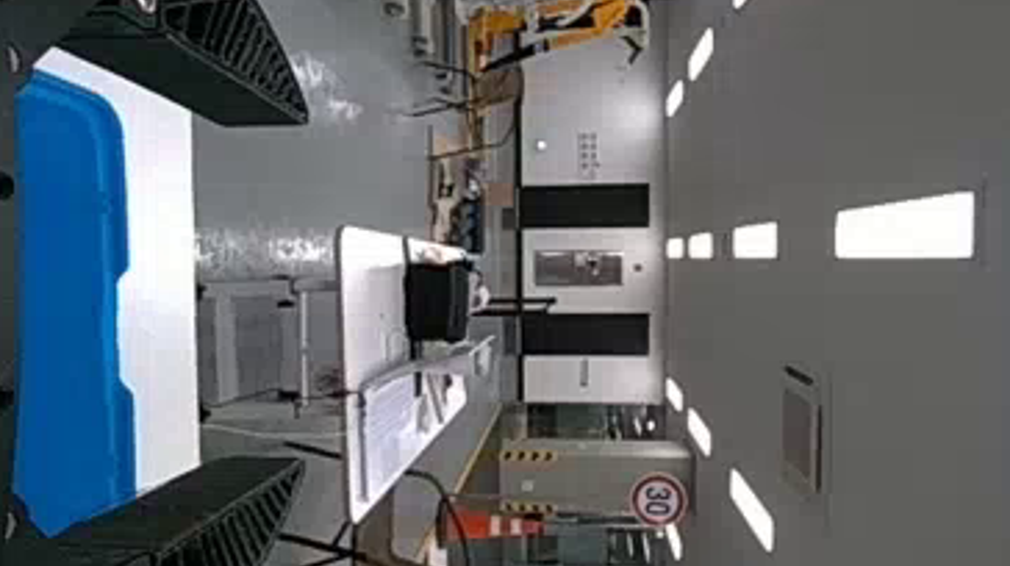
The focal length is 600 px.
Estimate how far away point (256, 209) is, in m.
2.24
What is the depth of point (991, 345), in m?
2.27
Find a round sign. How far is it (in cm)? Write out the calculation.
Position in the image: (656, 495)
Endpoints: (634, 500), (686, 500)
Span in pixels = 686 - 634 = 52 px
Real span ≈ 44.8 cm
Distance = focal length * real span / span in pixels = 600 * 44.8 / 52 = 516.9 cm
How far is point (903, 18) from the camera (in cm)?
282.6
